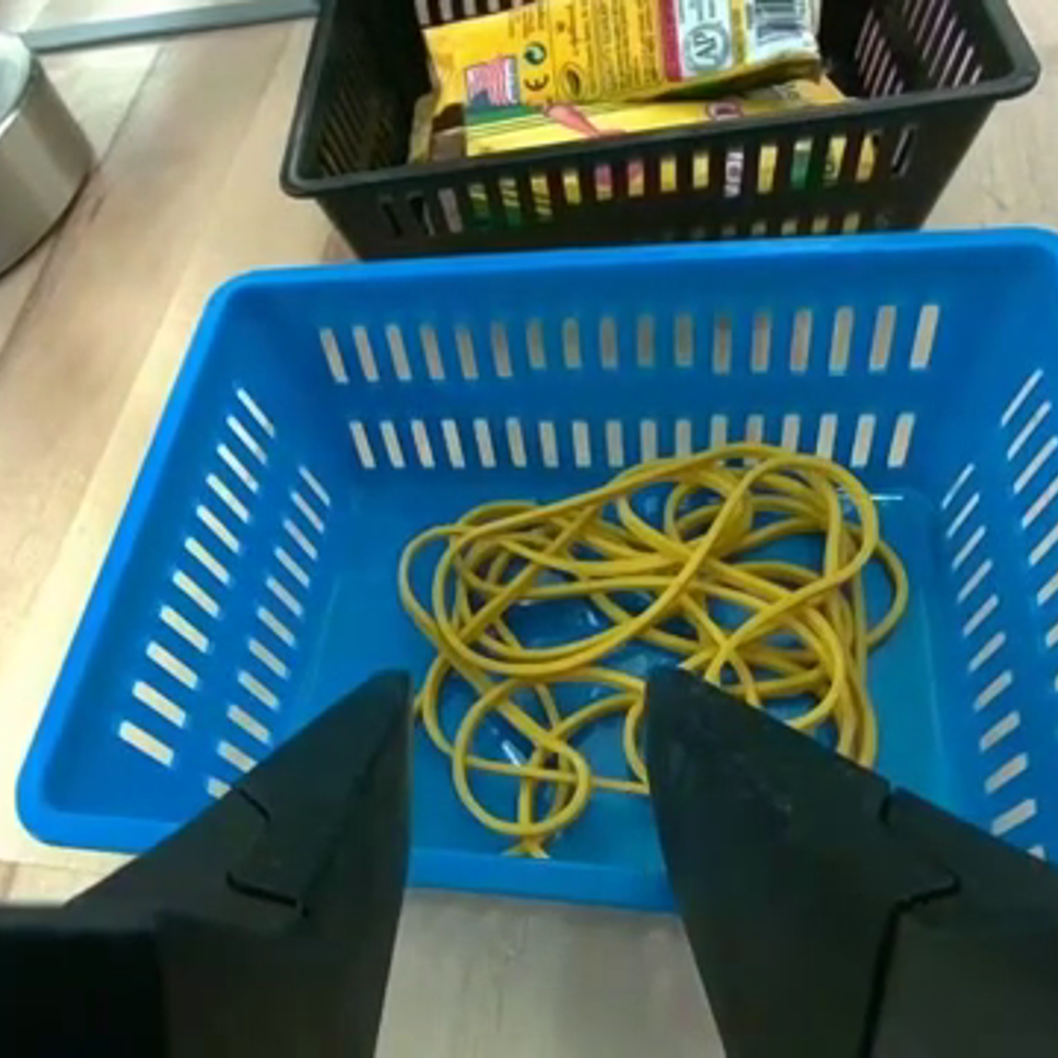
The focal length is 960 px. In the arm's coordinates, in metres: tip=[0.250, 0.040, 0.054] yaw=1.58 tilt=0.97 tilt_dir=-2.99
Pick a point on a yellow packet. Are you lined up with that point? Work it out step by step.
Yellow packet: at (559, 48)
Spot straight below the gripper: (586, 868)
Gap right in the picture ≈ 0.014 m, after correcting for the viewing angle (in raw pixels, the point is left of the landing spot)
Gap up in the picture ≈ 0.184 m
Picture right, in the arm's axes = (cos(yaw), sin(yaw)) = (cos(1.58), sin(1.58)) = (-0.009, 1.000)
Picture up, in the arm's axes = (-sin(yaw), cos(yaw)) = (-1.000, -0.009)
Move = gap right × picture right + gap up × picture up = 0.014 × (-0.009, 1.000) + 0.184 × (-1.000, -0.009) = (-0.184, 0.012) m
New position = tip + move = (0.250, 0.040) + (-0.184, 0.012) = (0.066, 0.052) m
Length of the move = √((-0.184)² + 0.012²) = 0.184 m
Lined up (within 0.02 m)? 0.184 ≥ 0.02, so no
